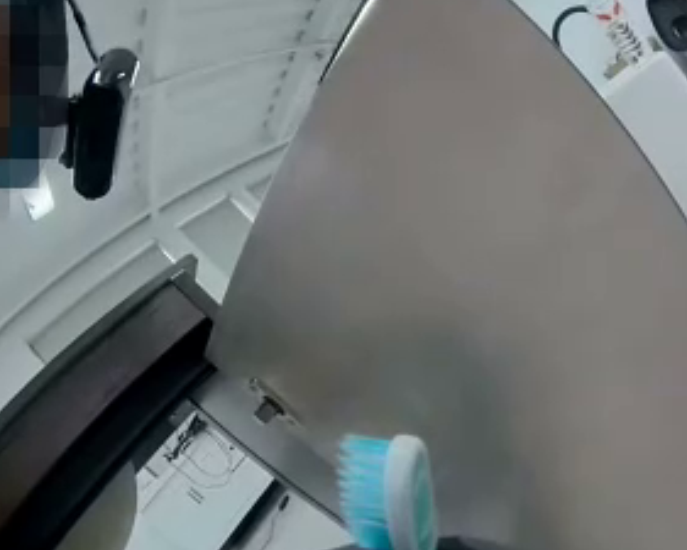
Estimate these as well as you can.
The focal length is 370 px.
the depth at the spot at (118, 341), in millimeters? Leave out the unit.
336
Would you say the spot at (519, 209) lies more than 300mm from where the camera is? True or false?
false
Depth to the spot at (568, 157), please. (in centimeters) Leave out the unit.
11.9
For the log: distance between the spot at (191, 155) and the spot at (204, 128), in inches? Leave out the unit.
13.3
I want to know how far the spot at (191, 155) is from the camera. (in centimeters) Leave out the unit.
394.8
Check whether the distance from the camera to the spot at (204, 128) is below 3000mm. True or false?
false
